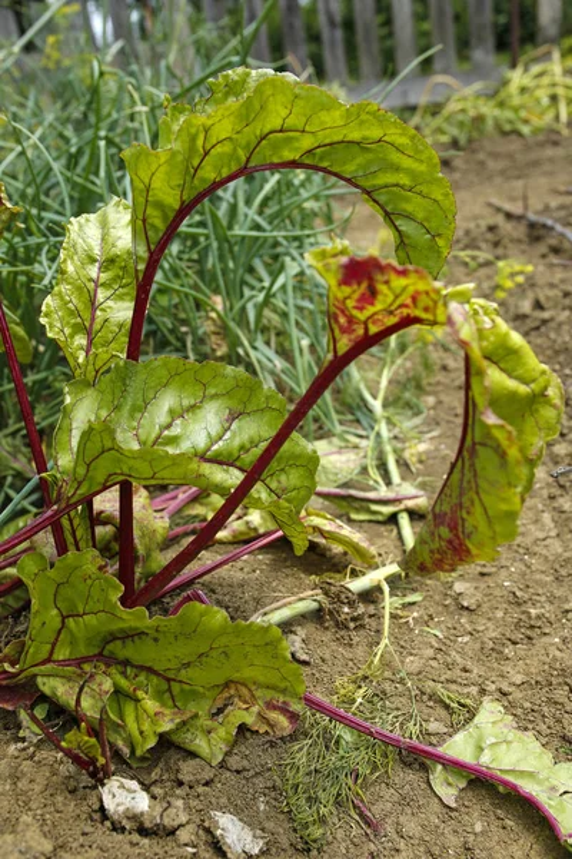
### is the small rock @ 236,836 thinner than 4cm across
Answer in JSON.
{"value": true}

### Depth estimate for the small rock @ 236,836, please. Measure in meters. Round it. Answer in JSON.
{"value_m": 0.80}

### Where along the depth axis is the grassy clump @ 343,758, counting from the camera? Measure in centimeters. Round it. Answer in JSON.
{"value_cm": 86}

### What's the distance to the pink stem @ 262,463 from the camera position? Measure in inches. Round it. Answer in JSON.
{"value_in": 31}

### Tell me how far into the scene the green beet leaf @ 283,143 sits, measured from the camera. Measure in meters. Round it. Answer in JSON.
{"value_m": 0.81}

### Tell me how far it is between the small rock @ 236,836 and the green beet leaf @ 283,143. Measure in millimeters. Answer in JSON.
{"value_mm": 430}

